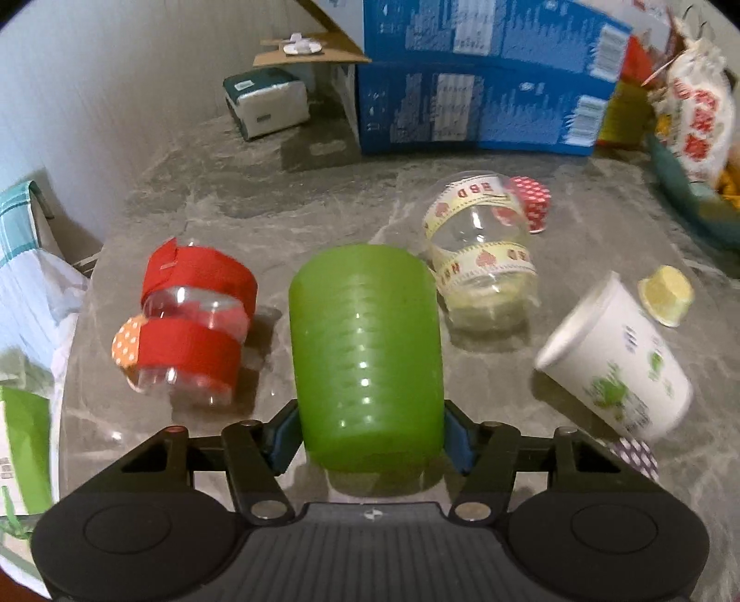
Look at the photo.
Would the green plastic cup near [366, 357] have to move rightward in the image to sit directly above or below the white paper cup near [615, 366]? Yes.
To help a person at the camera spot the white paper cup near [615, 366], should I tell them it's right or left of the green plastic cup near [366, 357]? Right.
